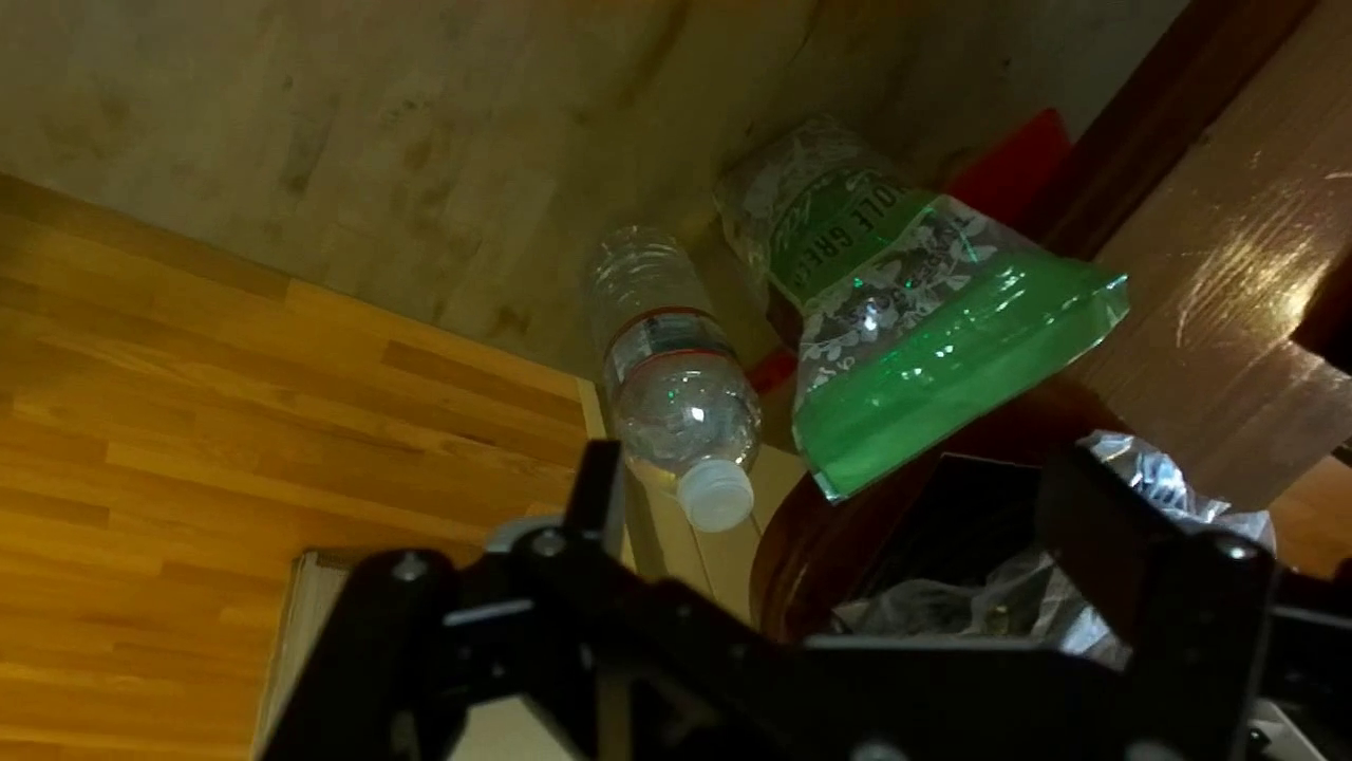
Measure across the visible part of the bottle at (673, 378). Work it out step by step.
Actual size ≈ 5.6 cm
Edge pixels: (611, 405), (733, 354)
Size in pixels = √((733 − 611)² + (405 − 354)²) = 132 px
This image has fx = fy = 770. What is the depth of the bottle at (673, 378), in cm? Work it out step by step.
Distance = focal length × actual size / size in pixels = 770 × 5.6 / 132 = 32.7 cm
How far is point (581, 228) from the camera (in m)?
0.428
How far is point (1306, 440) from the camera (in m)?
0.432
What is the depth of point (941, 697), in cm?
8.7
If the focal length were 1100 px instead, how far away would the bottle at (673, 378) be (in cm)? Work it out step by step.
Distance = focal length × actual size / size in pixels = 1100 × 5.6 / 132 = 46.7 cm
